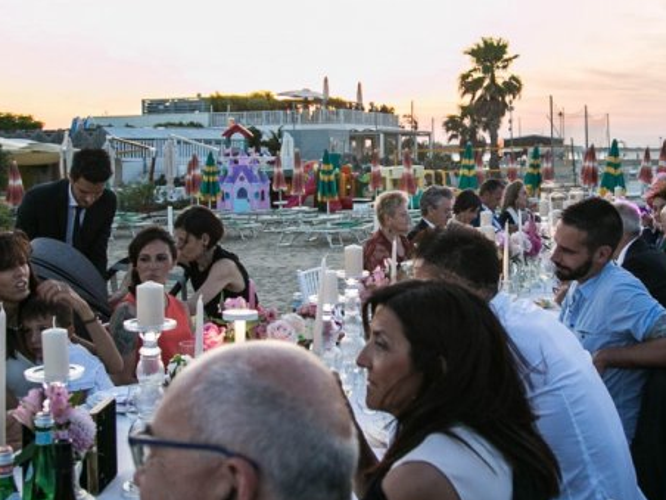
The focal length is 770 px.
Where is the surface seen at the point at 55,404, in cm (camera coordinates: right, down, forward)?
(-60, 33, 178)

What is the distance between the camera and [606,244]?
3.18 m

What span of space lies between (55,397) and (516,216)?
6.97 m

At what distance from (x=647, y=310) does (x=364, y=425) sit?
123cm

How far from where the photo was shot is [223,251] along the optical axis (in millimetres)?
5303

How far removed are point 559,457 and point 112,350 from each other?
2325 mm

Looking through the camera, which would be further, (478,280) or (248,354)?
(478,280)

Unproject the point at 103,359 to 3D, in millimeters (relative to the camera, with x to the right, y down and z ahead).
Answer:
(-1046, 492, 3720)

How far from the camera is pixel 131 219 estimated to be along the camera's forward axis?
19251mm

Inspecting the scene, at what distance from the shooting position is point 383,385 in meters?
1.81

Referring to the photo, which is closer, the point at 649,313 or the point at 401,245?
the point at 649,313

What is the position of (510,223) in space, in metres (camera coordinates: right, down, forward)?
(1.92, -0.29, 8.16)

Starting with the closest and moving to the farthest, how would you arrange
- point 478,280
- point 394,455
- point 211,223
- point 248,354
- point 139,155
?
1. point 248,354
2. point 394,455
3. point 478,280
4. point 211,223
5. point 139,155

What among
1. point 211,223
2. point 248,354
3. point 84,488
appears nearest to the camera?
point 248,354

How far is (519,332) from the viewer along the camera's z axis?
216 centimetres

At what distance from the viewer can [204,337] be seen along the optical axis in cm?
301

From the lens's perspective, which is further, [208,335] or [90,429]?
[208,335]

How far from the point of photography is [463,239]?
2.77m

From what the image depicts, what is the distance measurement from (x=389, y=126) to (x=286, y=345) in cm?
4396

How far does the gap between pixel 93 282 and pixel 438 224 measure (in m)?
3.07

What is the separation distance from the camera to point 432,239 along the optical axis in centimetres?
280

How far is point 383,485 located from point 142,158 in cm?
3181

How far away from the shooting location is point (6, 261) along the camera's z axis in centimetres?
342
